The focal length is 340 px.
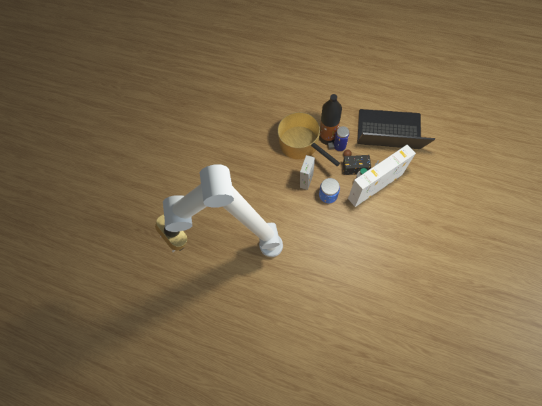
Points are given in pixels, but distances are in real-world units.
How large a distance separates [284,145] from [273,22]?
0.922 meters

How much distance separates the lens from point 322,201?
1.572 m

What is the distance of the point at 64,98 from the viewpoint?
1.937 meters

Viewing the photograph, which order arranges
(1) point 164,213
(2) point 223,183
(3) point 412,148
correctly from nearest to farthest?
(2) point 223,183 → (1) point 164,213 → (3) point 412,148

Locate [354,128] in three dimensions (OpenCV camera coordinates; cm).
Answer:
(42.6, -38.1, 171.3)

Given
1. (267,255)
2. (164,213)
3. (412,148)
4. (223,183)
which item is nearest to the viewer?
(223,183)

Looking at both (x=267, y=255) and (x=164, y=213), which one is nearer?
(x=164, y=213)

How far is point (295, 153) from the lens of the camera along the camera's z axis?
1.616 metres

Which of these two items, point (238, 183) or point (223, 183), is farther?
point (238, 183)

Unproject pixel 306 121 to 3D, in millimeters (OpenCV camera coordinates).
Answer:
(178, -408, 1683)

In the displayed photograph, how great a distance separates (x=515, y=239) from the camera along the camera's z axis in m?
1.444

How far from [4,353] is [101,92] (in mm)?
1381

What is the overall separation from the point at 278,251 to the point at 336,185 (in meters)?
0.390

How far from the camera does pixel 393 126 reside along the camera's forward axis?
1683mm

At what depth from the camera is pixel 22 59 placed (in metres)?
2.081

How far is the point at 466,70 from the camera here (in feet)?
5.879

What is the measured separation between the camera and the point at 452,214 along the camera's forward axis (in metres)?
1.507

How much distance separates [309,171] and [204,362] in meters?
0.899

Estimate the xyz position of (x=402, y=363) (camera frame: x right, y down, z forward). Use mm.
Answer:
(508, 623, 1304)

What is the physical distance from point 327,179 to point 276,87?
0.667 m

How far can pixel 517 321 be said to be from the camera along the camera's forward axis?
132.8 cm

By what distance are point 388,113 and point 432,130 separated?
230mm

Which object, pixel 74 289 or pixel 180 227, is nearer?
pixel 180 227
